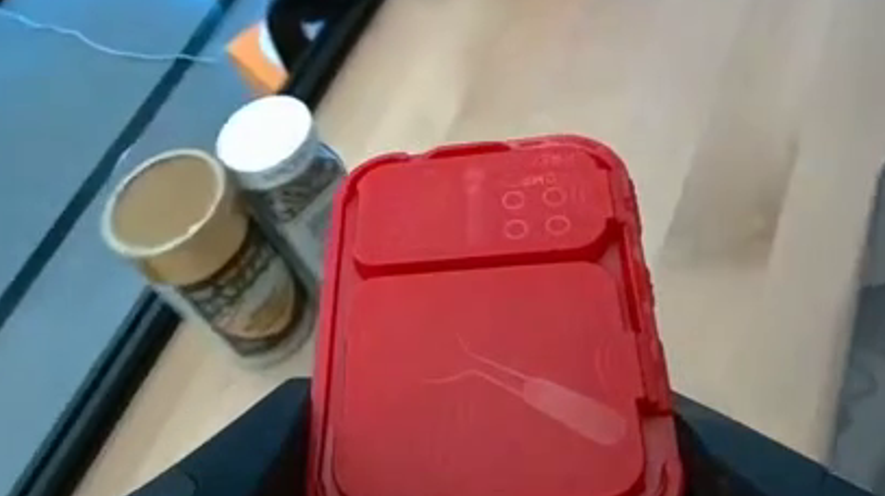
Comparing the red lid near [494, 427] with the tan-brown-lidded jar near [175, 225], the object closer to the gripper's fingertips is the red lid.
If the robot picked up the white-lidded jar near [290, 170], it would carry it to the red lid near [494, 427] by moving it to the right in the frame.
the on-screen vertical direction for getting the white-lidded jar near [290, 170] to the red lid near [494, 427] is down
